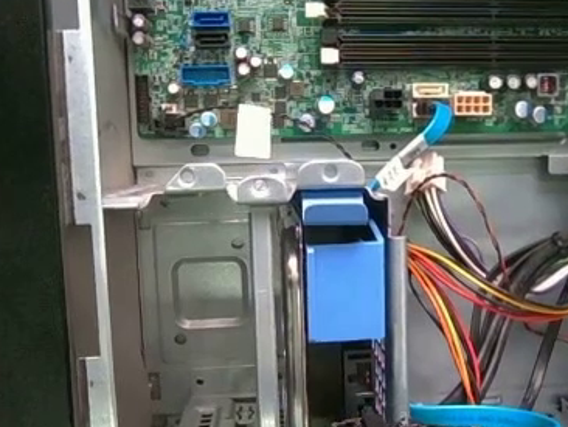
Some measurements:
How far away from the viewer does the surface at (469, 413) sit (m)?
Somewhere near 0.209 m.

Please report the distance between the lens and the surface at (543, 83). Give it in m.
Looks like 0.294 m.

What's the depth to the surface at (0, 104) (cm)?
Roughly 14.0 cm.

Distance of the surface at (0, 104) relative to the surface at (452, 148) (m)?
It's about 0.226 m.

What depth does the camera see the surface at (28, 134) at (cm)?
I'd say 14.1 cm.

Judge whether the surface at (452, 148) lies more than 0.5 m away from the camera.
No.

